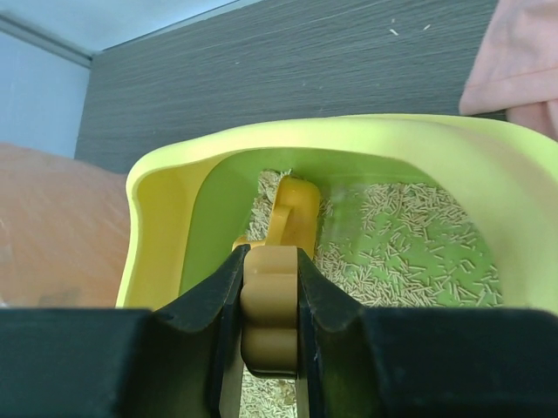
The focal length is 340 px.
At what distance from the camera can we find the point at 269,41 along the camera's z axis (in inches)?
14.89

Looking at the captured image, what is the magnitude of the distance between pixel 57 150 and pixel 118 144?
23.6 cm

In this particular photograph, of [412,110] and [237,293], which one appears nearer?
[237,293]

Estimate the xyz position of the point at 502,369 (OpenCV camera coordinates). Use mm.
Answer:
(21, 14, 31)

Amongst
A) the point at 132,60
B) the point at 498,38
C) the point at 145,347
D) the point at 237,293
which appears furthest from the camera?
the point at 132,60

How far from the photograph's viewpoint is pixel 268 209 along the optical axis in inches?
12.79

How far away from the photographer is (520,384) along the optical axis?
0.030m

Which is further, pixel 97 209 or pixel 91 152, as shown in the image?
pixel 91 152

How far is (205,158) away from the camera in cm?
19.9

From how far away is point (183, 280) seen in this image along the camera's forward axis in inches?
11.72

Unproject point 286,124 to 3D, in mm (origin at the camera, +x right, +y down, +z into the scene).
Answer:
(6, -42, 163)

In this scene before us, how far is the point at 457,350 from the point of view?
0.032 m

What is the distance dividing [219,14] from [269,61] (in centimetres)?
13.2

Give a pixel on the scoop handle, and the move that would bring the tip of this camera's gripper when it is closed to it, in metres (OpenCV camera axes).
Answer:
[270, 305], offset (0.001, 0.008, -0.052)

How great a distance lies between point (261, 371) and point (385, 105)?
0.824ft

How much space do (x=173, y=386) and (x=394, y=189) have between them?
0.241 meters

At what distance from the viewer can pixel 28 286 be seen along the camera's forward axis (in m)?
0.225

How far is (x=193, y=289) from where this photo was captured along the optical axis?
3.76 inches
